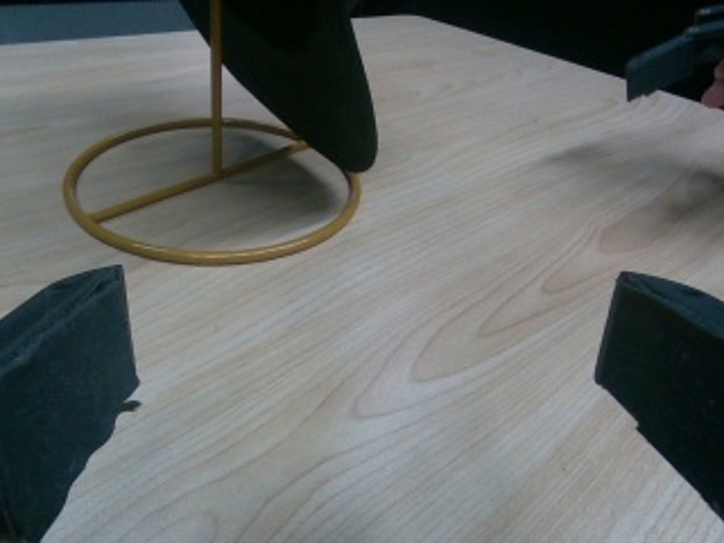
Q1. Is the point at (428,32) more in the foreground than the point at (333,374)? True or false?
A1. false

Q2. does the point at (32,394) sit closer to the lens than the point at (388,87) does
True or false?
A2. true

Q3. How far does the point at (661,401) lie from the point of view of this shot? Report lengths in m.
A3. That's 0.082 m.

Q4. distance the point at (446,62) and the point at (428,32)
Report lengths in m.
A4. That's roughly 0.137 m.

